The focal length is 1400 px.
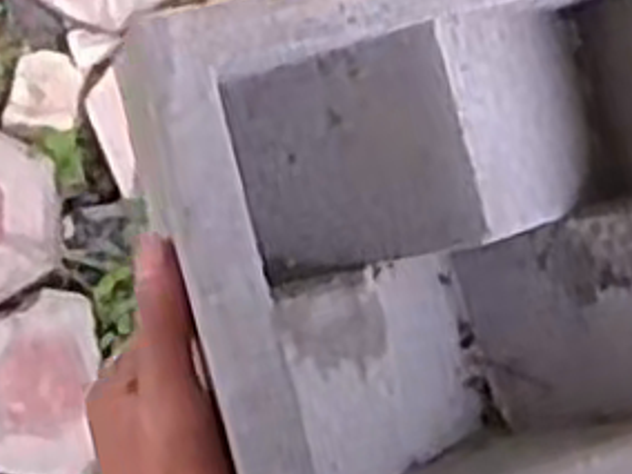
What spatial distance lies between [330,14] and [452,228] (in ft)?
0.271

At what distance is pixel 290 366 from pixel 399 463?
64 mm

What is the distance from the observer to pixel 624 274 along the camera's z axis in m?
0.497

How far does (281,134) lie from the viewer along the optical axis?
0.496 meters

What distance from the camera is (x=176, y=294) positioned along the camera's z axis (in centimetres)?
47.0

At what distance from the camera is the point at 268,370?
1.465ft

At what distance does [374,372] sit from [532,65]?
0.419 feet

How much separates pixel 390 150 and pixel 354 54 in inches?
1.39

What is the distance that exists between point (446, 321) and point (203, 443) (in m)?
0.109

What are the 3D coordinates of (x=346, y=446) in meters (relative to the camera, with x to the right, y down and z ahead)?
(0.010, 0.068, 0.461)

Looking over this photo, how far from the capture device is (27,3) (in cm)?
152.2

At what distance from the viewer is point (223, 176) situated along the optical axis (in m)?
0.449

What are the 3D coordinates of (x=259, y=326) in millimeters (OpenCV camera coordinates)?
(-18, 28, 448)

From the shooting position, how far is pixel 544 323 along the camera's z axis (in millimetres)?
511

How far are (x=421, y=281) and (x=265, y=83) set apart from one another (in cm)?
9.3

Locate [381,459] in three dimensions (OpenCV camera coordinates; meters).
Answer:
(0.022, 0.075, 0.477)

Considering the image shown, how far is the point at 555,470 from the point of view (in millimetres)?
467

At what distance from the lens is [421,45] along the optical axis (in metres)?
0.471
